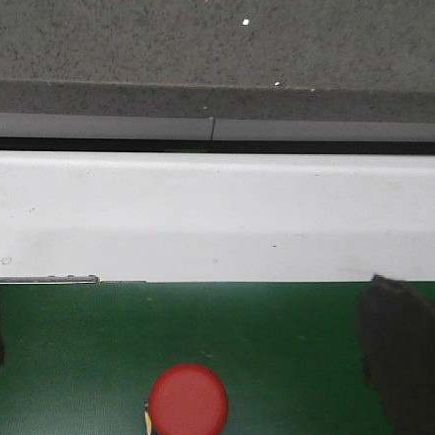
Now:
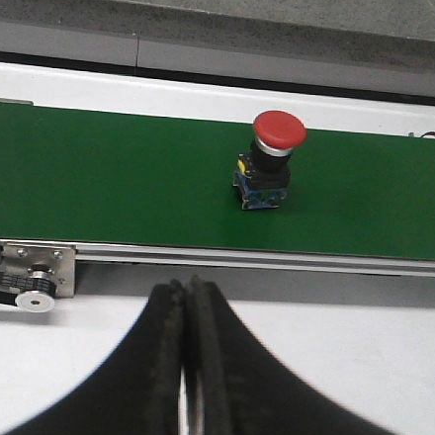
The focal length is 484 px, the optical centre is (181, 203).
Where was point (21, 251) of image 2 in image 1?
out of view
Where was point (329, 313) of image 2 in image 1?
out of view
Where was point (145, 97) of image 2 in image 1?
[227, 188]
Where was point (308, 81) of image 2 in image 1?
out of view
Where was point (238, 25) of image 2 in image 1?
[353, 99]
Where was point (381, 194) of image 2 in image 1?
out of view
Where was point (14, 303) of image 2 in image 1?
out of view
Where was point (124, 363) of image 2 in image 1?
on the gripper
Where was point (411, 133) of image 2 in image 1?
out of view
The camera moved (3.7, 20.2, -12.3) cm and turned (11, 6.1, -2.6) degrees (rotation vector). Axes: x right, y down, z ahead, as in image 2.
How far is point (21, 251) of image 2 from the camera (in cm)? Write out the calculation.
Same point in image 1: out of view, so can't triangulate
Depth ≈ 34.1 cm
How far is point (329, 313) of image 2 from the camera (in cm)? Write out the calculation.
Same point in image 1: out of view, so can't triangulate
Depth ≈ 41.9 cm
